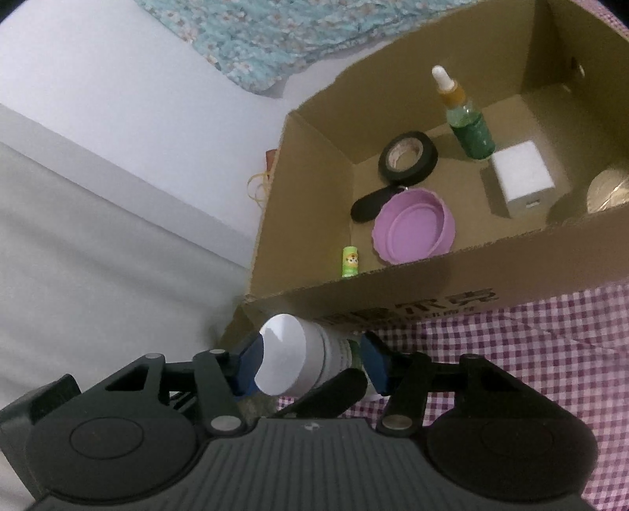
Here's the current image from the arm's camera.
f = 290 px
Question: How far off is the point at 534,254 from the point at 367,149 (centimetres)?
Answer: 25.8

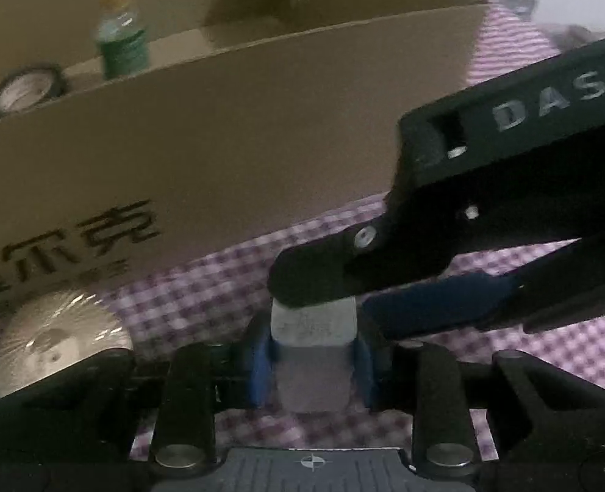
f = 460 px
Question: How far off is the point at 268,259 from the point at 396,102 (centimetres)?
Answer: 9.5

